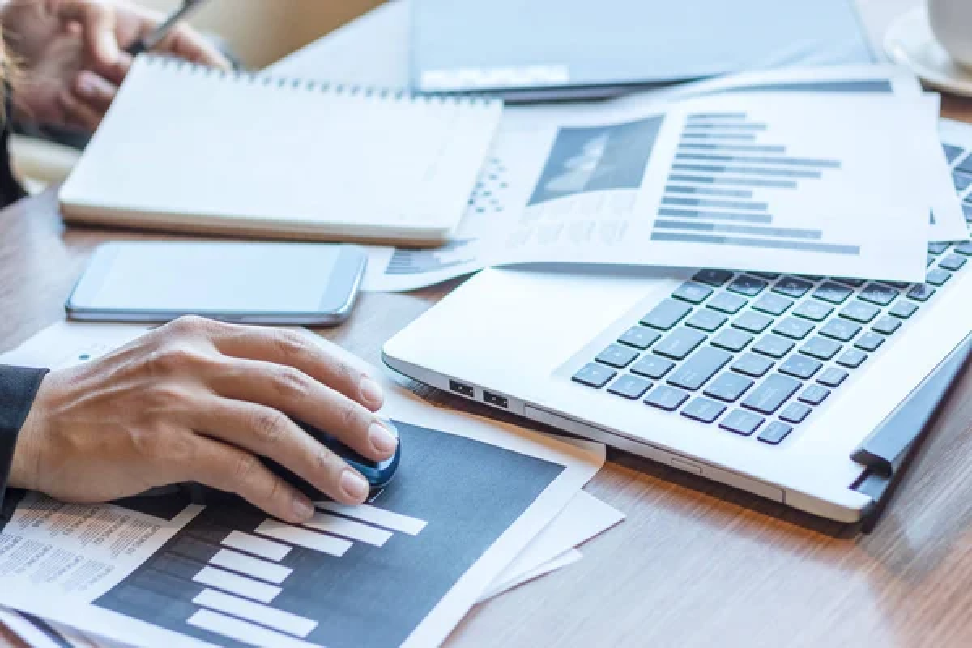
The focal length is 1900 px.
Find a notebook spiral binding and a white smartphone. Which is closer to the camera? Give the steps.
Notebook spiral binding: at (315, 86), depth: about 104.0 cm
White smartphone: at (221, 284), depth: about 89.5 cm
Depths: 89.5 < 104.0
Closer: white smartphone
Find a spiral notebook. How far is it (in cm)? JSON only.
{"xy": [281, 157], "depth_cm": 97.4}
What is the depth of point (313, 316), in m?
0.875
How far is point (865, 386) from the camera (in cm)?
78.6
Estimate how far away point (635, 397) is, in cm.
79.0
